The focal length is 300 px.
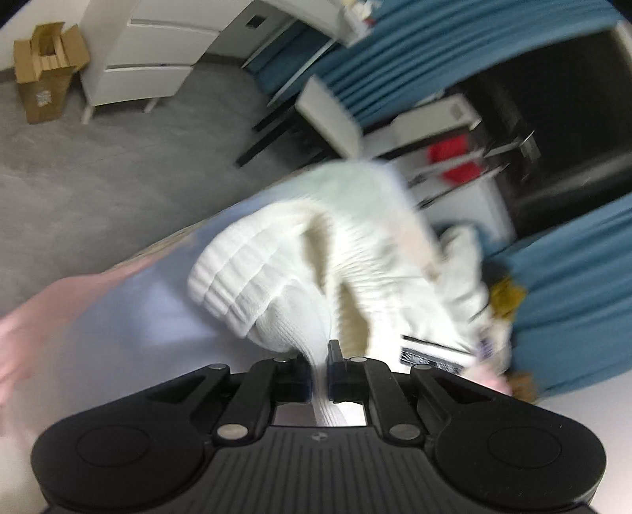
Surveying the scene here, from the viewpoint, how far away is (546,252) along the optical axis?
4.552ft

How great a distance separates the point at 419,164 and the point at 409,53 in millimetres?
677

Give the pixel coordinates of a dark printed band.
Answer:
(433, 361)

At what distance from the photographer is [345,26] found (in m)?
1.07

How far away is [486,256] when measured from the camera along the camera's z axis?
1.47 meters

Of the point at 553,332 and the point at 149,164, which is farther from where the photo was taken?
the point at 553,332

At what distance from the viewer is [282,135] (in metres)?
1.66

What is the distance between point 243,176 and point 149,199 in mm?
513

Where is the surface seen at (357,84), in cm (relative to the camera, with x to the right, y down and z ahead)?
(21.2, -112.8, 148.0)

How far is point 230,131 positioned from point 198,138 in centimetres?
23.0

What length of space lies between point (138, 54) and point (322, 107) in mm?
819

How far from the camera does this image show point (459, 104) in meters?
1.12

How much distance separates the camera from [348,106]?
157.2 cm

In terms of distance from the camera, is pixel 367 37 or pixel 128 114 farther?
pixel 367 37

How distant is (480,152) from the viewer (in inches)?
47.48

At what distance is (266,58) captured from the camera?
1.54m

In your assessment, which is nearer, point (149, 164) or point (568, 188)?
point (149, 164)

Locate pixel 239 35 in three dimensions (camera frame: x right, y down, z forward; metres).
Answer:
(-0.477, -1.390, 1.251)
